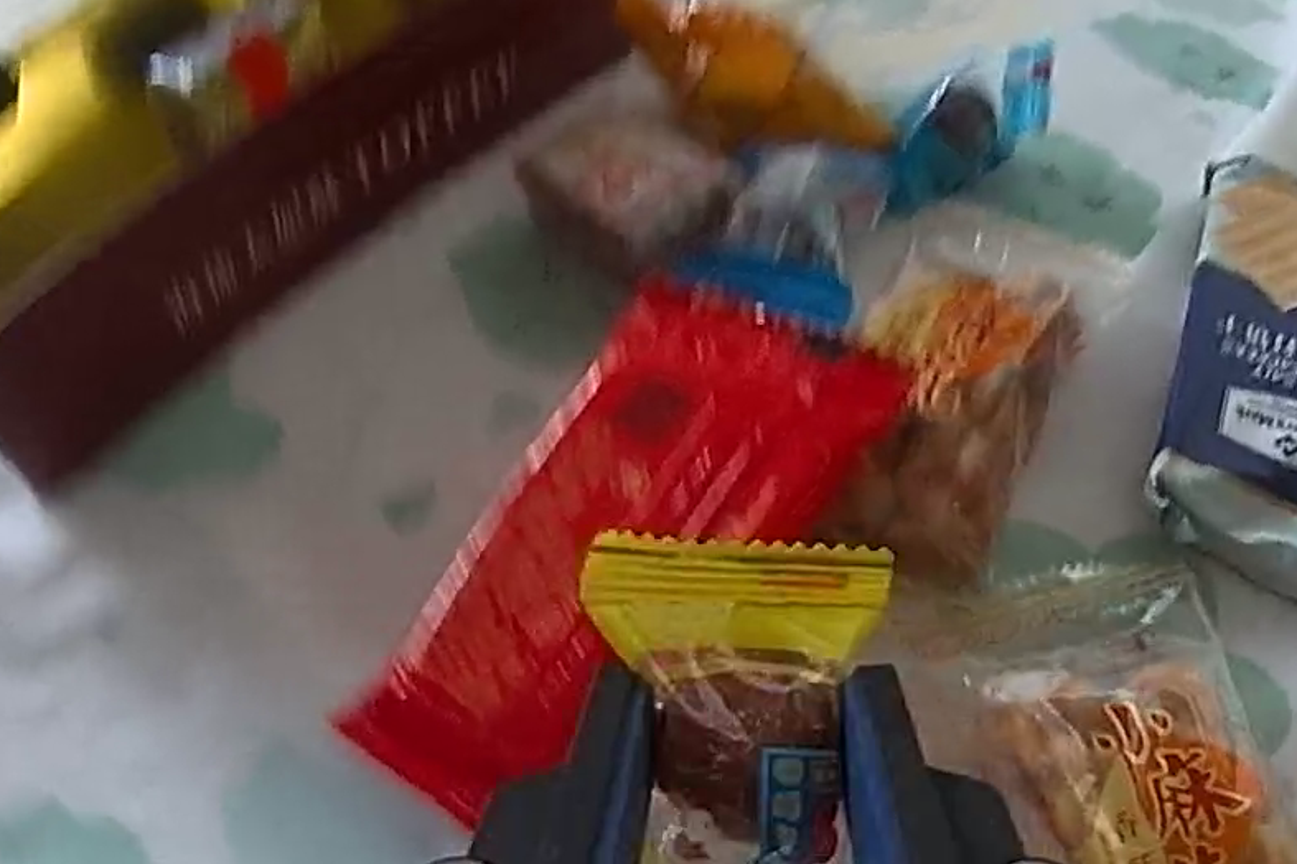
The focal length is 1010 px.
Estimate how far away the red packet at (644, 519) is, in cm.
18.4
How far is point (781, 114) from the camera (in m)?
0.252
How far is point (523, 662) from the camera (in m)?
0.169
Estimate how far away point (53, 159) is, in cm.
32.2
